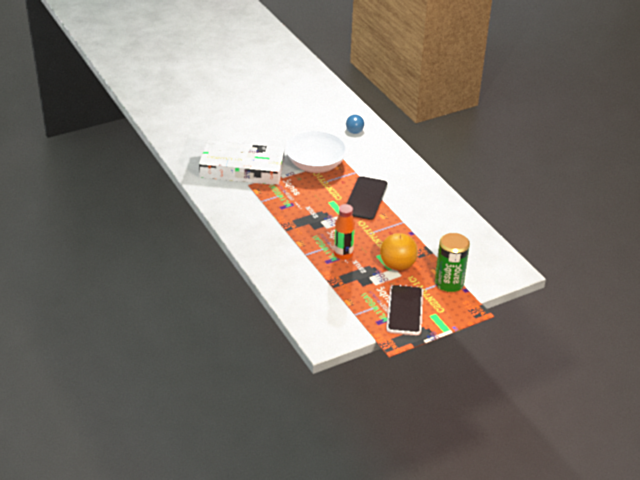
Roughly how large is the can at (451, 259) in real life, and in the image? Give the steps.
Real size ≈ 12.9 cm
Edge pixels: (447, 291), (456, 233)
Apparent size = √((456 - 447)² + (291 - 233)²) = 59 px
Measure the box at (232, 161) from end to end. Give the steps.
Real size ≈ 19.7 cm
Edge pixels: (201, 158), (282, 166)
Apparent size = √((282 - 201)² + (166 - 158)²) = 81 px
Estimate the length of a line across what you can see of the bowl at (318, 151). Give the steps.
Real size ≈ 14.6 cm
Edge pixels: (287, 151), (346, 151)
Apparent size = 346 - 287 = 59 px
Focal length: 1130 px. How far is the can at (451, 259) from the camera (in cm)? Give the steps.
Distance from the camera = focal length · real size / apparent size = 1130 · 12.9 / 59 = 247.1 cm
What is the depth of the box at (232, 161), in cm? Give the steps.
Distance from the camera = focal length · real size / apparent size = 1130 · 19.7 / 81 = 274.8 cm
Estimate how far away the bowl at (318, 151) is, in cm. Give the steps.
Distance from the camera = focal length · real size / apparent size = 1130 · 14.6 / 59 = 279.6 cm
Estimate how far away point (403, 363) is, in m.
3.173
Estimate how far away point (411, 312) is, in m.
2.398
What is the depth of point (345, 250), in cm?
252.0
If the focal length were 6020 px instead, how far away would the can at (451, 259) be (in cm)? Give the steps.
Distance from the camera = focal length · real size / apparent size = 6020 · 12.9 / 59 = 1316.2 cm
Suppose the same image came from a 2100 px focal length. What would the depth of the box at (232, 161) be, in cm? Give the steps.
Distance from the camera = focal length · real size / apparent size = 2100 · 19.7 / 81 = 510.7 cm
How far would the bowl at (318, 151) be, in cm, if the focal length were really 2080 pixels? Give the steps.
Distance from the camera = focal length · real size / apparent size = 2080 · 14.6 / 59 = 514.7 cm
